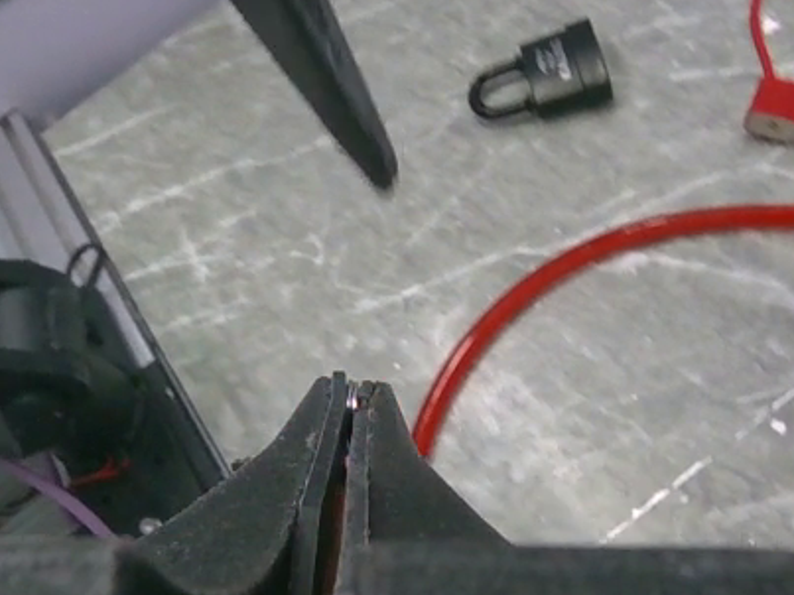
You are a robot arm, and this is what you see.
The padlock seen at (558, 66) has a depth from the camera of 53.5 centimetres.
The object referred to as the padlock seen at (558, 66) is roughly 8.8 centimetres long.
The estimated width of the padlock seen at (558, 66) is 4.9 centimetres.
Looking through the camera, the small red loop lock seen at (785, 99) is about 48.9 centimetres away.
